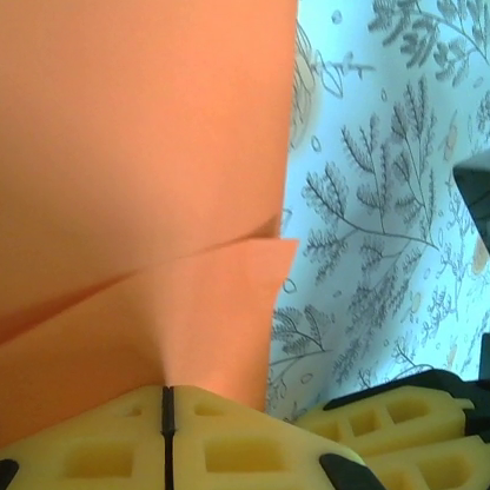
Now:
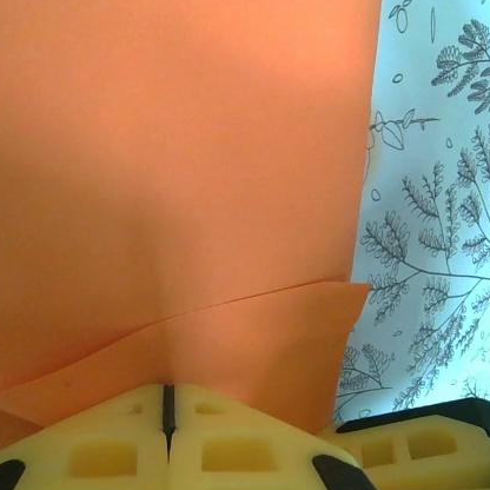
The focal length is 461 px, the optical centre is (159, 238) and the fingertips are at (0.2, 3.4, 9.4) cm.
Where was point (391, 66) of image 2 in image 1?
[332, 3]
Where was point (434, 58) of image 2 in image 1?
[370, 0]
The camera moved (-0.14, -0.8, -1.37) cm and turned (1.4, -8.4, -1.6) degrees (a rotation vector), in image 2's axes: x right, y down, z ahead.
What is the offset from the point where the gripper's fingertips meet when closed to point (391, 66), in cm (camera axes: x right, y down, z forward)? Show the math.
In image 1: (332, 3)
Lens distortion: small
Without the rotation = (332, 3) rotated by (-1.4, 8.4, 1.6) degrees = (418, 7)
Parallax in y = 7 - 66 = -59 px
Pixels from centre = 7 - 238 = -231 px
Depth = (focal length · move down - pixels from centre · move ahead) / parallax = (461 · (-0.8) - (-231) · (-1.37)) / (-59) = (-368.8 - 316.47) / (-59) = -685.27 / (-59) = 11.6 cm
Right of the camera = (x - centre x) · depth / focal length = (391 - 159) · 11.6 / 461 = 5.8 cm
Down from the camera = (y - centre y) · depth / focal length = (66 - 238) · 11.6 / 461 = -4.3 cm
Offset = (right, down, depth) - fingertips = (5.8, -4.3, 11.6) - (0.2, 3.4, 9.4) = (5.6, -7.7, 2.2) cm
If I closed now, would that point be between the fingertips? no
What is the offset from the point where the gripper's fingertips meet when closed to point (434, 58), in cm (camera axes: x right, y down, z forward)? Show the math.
In image 1: (370, 0)
Lens distortion: small
Without the rotation = (370, 0) rotated by (-1.4, 8.4, 1.6) degrees = (462, 2)
Parallax in y = 2 - 58 = -56 px
Pixels from centre = 2 - 238 = -236 px
Depth = (focal length · move down - pixels from centre · move ahead) / parallax = (461 · (-0.8) - (-236) · (-1.37)) / (-56) = (-368.8 - 323.32) / (-56) = -692.12 / (-56) = 12.4 cm
Right of the camera = (x - centre x) · depth / focal length = (434 - 159) · 12.4 / 461 = 7.4 cm
Down from the camera = (y - centre y) · depth / focal length = (58 - 238) · 12.4 / 461 = -4.8 cm
Offset = (right, down, depth) - fingertips = (7.4, -4.8, 12.4) - (0.2, 3.4, 9.4) = (7.2, -8.2, 3.0) cm
If I closed now, would that point be between the fingertips? no
